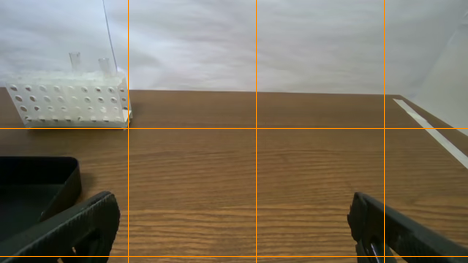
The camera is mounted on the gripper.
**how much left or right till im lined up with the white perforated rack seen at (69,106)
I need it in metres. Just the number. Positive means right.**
-0.309

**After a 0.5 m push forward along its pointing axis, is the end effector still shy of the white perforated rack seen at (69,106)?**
no

